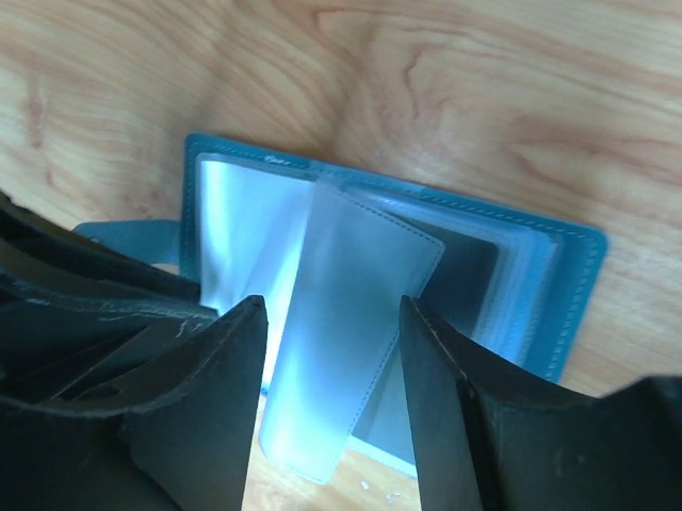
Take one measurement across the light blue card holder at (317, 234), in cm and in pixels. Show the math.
Actual size ≈ 11.5 cm
Opposite edges: (285, 466), (359, 170)
Size in pixels = √((359 − 285)² + (466 − 170)²) = 305 px
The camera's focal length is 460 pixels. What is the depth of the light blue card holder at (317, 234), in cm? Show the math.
Depth = focal length × actual size ÷ size in pixels = 460 × 11.5 ÷ 305 = 17.3 cm
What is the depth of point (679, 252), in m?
0.13
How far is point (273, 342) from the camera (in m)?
0.18
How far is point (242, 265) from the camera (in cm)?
18.5
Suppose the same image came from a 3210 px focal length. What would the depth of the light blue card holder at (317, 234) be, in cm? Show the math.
Depth = focal length × actual size ÷ size in pixels = 3210 × 11.5 ÷ 305 = 121.0 cm
